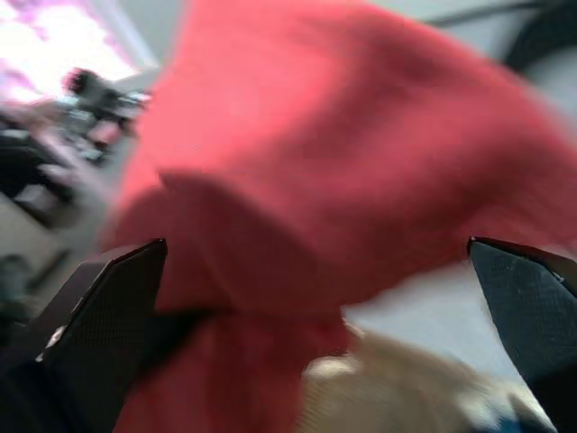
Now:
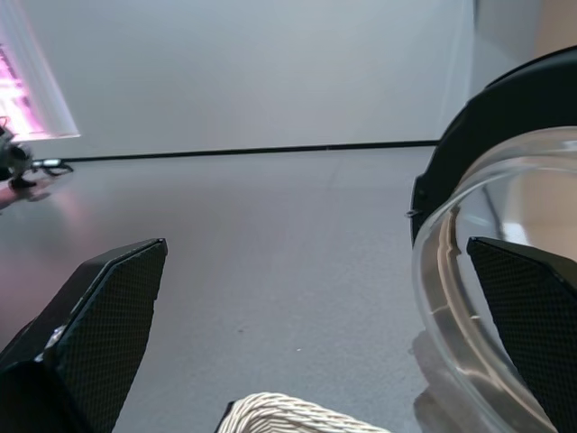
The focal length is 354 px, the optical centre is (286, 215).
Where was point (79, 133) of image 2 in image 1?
[158, 63]
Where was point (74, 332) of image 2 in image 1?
on the gripper
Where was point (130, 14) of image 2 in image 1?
out of view
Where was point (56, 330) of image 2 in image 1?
on the gripper
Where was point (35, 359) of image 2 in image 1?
on the gripper
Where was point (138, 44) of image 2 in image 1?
out of view
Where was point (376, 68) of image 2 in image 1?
out of view
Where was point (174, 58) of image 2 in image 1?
out of view
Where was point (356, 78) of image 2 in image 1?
out of view
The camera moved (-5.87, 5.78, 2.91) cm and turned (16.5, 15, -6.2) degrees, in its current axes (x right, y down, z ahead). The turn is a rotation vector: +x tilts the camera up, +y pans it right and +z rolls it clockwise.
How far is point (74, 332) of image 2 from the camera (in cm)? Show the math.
Match in image 1: it moves with the camera, so can't triangulate
Estimated depth ≈ 6.3 cm
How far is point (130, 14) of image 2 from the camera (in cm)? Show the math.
Match in image 1: out of view, so can't triangulate
Estimated depth ≈ 172.7 cm
